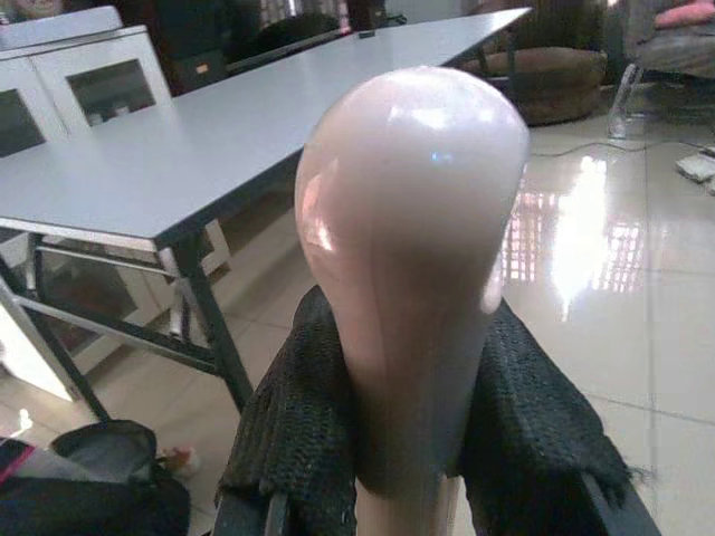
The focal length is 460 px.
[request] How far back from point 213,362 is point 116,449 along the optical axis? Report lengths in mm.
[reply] Relative to the camera, point 116,449 is deeper than point 213,362 by 263 mm.
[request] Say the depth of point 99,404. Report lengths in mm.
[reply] Point 99,404 is at a depth of 966 mm.
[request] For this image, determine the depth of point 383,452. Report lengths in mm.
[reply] Judging by eye, point 383,452 is 69 mm from the camera.
